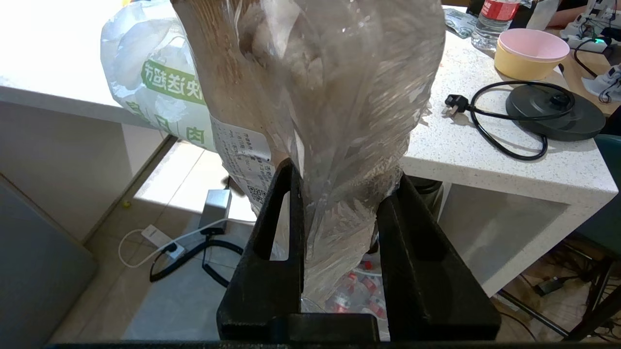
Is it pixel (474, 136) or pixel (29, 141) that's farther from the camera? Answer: pixel (29, 141)
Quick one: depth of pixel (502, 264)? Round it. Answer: approx. 24 in
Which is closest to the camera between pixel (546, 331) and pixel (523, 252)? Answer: pixel (523, 252)
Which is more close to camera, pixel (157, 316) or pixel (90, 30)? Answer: pixel (90, 30)
